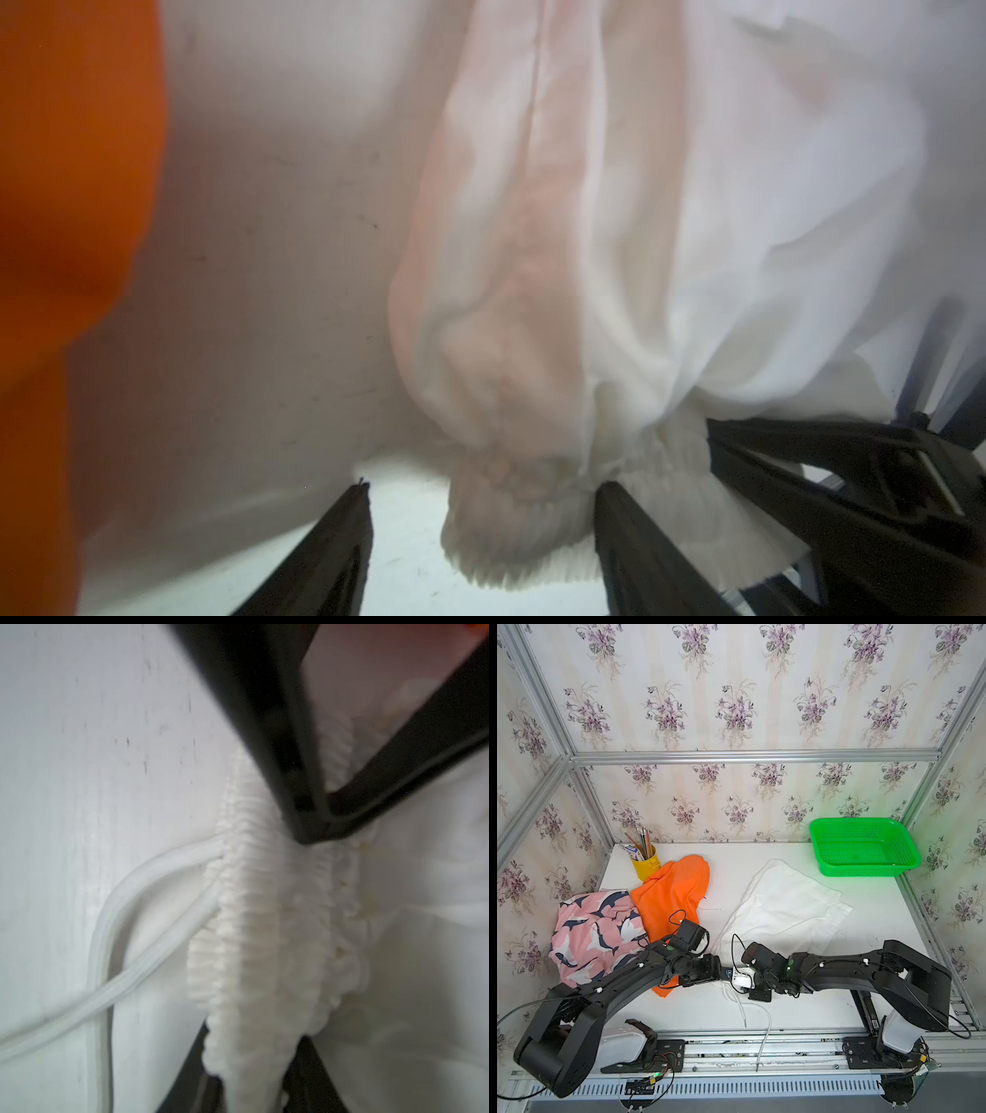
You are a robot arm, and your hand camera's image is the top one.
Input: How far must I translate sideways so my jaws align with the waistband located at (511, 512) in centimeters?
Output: right 0.6
